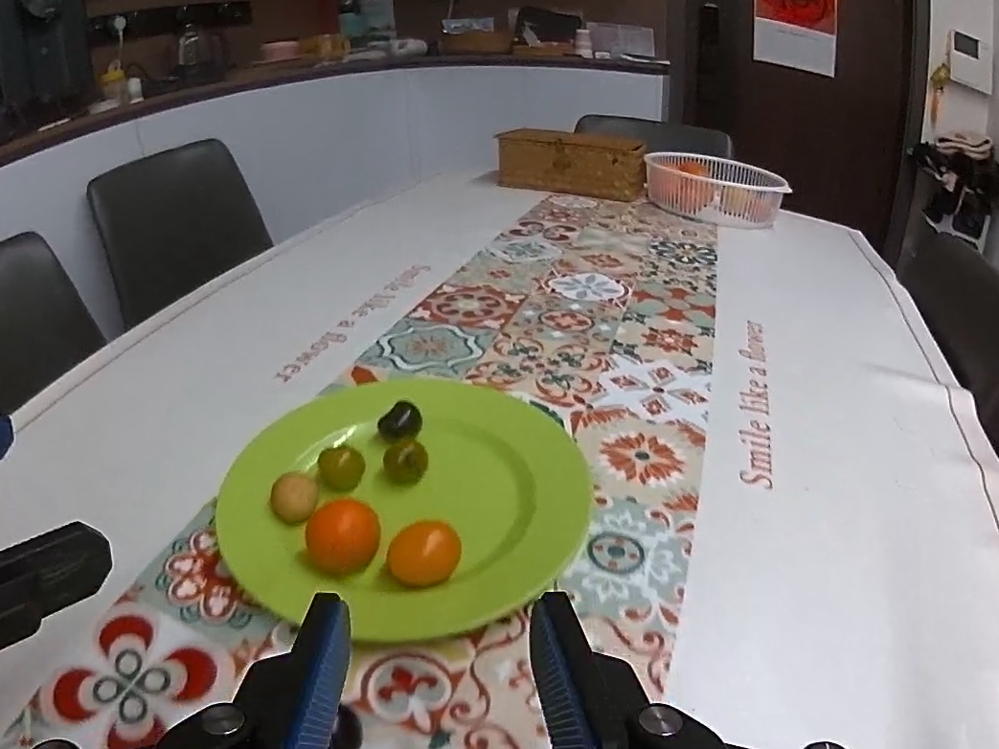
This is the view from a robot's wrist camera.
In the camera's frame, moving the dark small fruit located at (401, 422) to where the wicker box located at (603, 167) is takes 31 centimetres right, 47 centimetres up and 52 centimetres forward.
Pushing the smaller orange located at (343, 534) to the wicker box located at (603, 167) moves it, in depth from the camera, farther
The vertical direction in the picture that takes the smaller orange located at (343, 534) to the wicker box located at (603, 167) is up.
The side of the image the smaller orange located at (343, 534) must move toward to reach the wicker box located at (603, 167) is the right.
